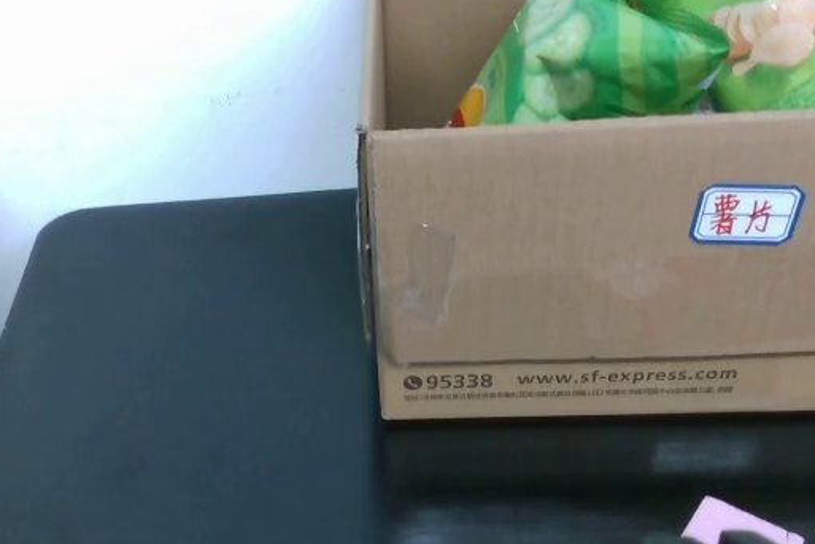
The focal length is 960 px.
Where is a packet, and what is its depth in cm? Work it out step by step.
Location: (580, 54)
Opposite edges: (498, 47), (723, 34)
Size in the image = √((723 − 498)² + (47 − 34)²) = 225 px
Physical size ≈ 9.4 cm
Distance from the camera = focal length × physical size / size in the image = 960 × 9.4 / 225 = 40.1 cm
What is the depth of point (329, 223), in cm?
57.7
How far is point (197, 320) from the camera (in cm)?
51.2
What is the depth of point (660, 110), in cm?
37.1
